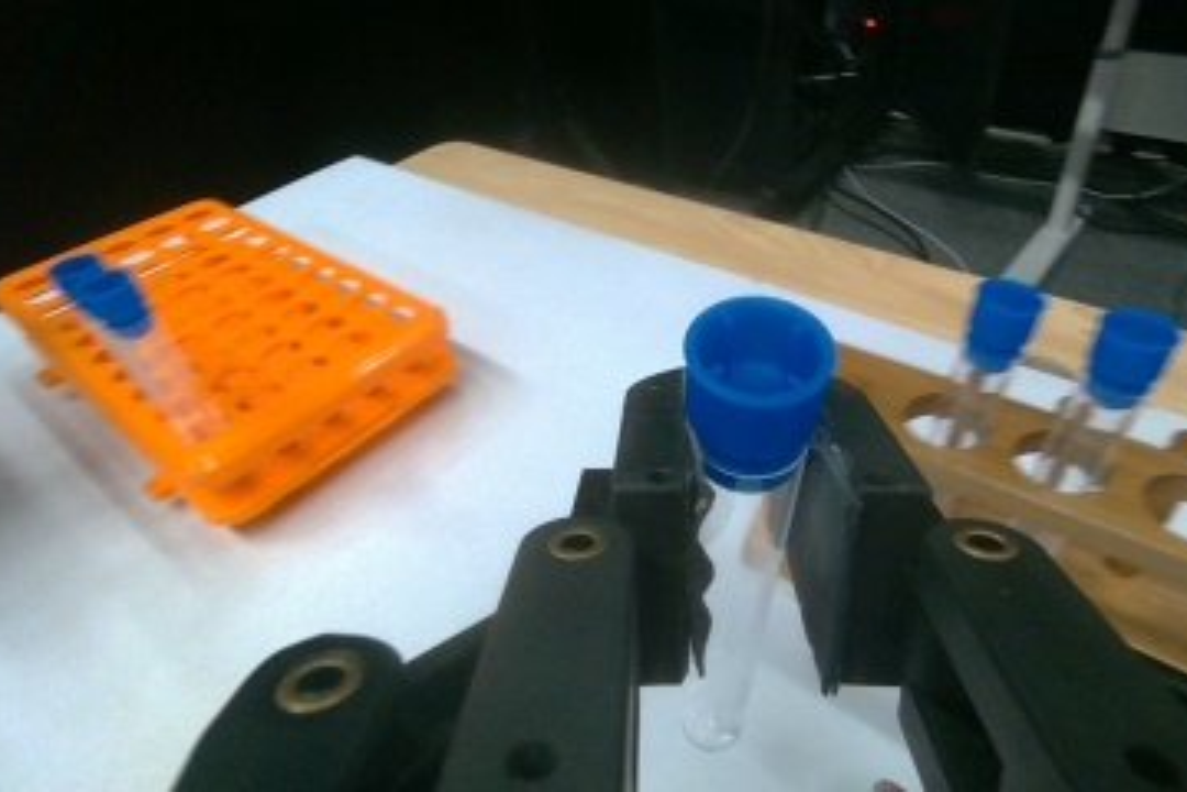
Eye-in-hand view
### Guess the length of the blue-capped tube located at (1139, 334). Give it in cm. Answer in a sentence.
The length of the blue-capped tube located at (1139, 334) is about 4.6 cm.

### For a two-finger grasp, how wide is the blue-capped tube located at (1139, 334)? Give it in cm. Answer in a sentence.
Side to side, the width of the blue-capped tube located at (1139, 334) is about 1.4 cm.

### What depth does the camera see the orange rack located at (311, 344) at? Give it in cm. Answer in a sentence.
From the lens, the orange rack located at (311, 344) is about 31.6 cm away.

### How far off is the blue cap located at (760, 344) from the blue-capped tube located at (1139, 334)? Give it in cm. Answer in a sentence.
The 3D distance between the blue-capped tube located at (1139, 334) and the blue cap located at (760, 344) comes to 12.8 cm.

